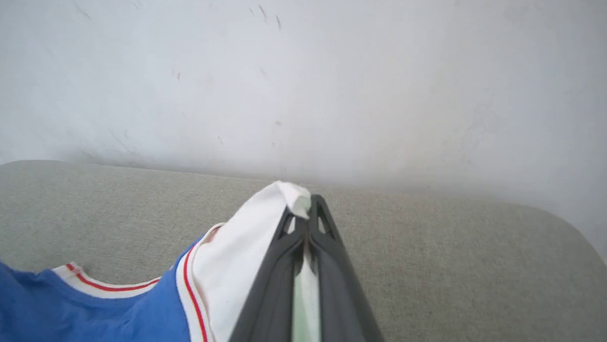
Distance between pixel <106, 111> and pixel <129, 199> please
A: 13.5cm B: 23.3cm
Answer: B
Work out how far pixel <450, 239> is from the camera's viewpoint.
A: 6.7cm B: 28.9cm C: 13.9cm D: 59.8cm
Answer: B
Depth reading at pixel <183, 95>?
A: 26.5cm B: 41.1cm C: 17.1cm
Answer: B
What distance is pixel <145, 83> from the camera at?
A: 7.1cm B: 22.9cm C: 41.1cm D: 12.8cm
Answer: C
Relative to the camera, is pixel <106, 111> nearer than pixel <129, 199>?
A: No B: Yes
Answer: A
